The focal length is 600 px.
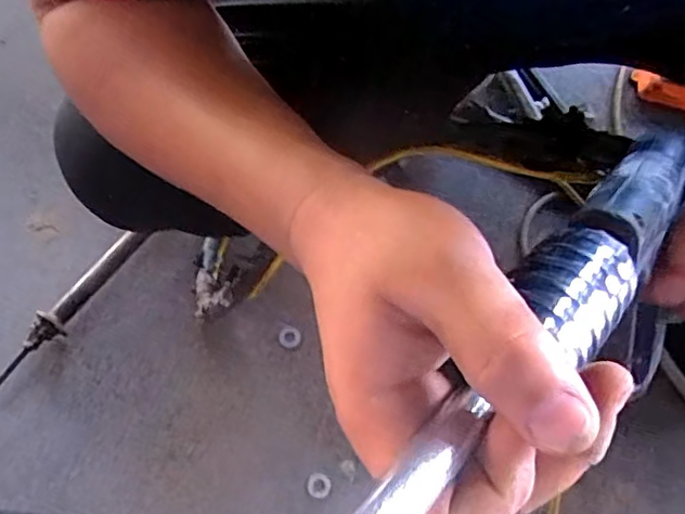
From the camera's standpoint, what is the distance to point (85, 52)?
30.6 centimetres

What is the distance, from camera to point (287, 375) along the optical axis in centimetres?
64.9

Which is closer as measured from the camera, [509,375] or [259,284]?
[509,375]

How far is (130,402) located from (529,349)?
54.1 cm

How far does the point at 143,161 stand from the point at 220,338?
367mm

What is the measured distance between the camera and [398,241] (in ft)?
0.656

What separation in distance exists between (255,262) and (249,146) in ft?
0.824

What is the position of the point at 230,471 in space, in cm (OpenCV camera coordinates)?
(-11.4, 21.8, 60.7)

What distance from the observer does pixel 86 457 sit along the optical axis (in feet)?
1.949

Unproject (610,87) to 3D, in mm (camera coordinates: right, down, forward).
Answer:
(349, -222, 815)

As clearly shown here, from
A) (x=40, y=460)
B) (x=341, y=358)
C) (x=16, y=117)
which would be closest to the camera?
(x=341, y=358)

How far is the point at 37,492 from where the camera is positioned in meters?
0.573

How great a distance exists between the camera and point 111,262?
650mm

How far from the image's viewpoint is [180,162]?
0.953 ft

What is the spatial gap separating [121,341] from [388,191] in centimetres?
50.8

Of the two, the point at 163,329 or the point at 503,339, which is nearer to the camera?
the point at 503,339

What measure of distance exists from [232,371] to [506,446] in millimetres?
492

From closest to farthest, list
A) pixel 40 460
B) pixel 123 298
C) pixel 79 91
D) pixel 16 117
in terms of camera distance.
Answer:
pixel 79 91, pixel 40 460, pixel 123 298, pixel 16 117

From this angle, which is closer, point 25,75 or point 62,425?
point 62,425

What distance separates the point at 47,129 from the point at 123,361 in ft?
1.039

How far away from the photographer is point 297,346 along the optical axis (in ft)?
2.168

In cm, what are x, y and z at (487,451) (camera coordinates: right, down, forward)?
(4.4, 5.9, 18.8)

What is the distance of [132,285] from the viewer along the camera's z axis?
2.194ft
